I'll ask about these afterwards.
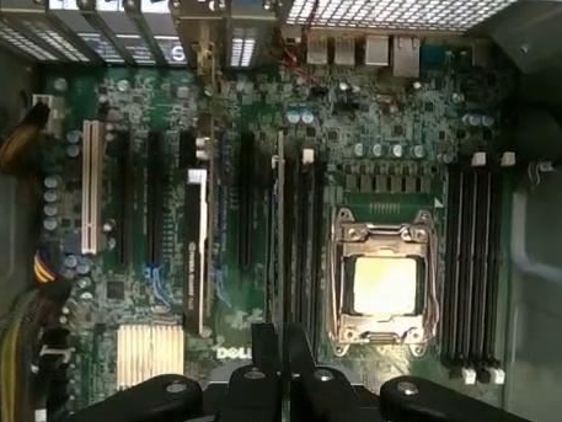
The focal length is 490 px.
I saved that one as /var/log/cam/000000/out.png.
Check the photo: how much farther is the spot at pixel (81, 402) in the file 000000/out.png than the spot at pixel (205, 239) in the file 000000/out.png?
6.6 cm
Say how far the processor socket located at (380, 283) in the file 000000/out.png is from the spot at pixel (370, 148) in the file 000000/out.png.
9.2 cm
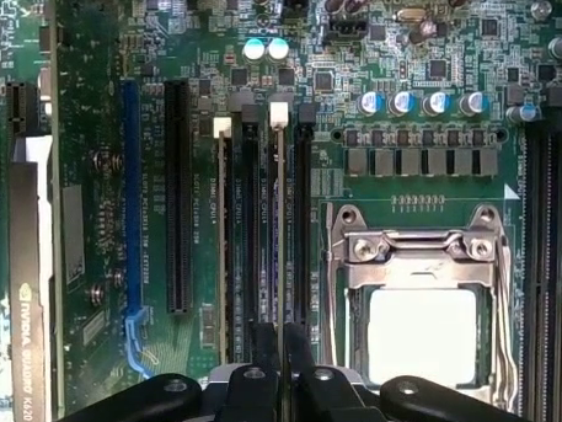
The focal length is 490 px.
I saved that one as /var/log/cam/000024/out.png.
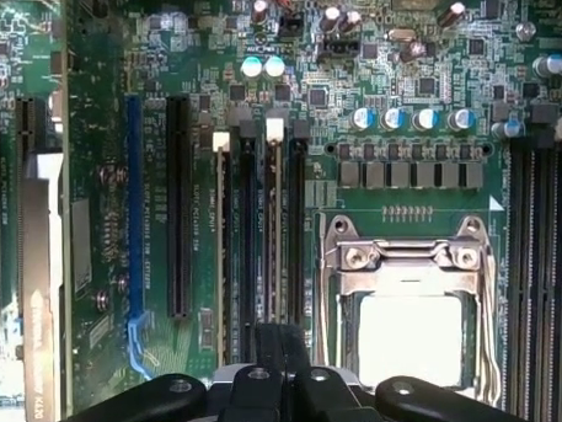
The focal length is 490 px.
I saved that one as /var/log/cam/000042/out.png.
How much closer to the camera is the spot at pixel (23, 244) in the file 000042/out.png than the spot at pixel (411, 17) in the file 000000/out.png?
14.4 cm
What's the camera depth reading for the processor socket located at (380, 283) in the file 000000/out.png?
33.7 cm
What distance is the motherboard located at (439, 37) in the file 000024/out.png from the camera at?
19.5 cm
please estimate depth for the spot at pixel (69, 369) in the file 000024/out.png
12.6 cm
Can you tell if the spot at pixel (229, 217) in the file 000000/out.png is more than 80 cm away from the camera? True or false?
False
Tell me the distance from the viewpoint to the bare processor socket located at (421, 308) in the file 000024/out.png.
19.7 cm
